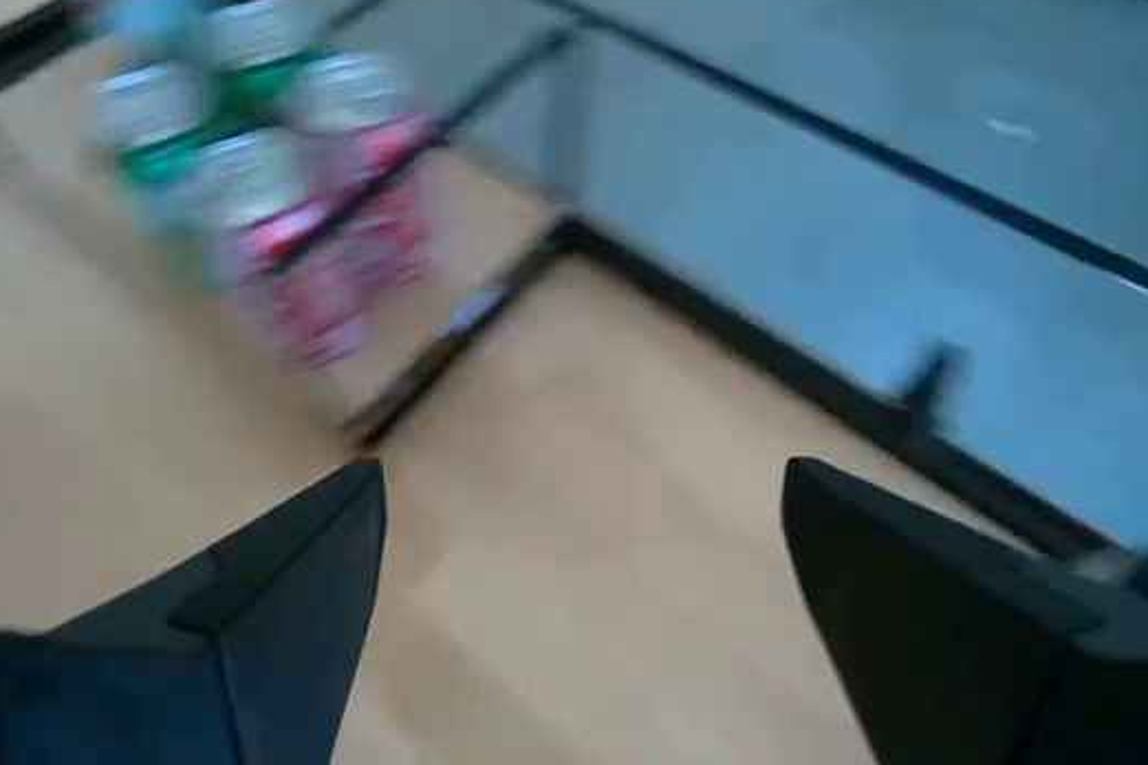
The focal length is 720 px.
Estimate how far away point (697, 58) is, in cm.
185.5
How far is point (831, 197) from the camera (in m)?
1.617
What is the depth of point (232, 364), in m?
0.464
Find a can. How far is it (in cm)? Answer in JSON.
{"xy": [302, 300], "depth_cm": 35.2}
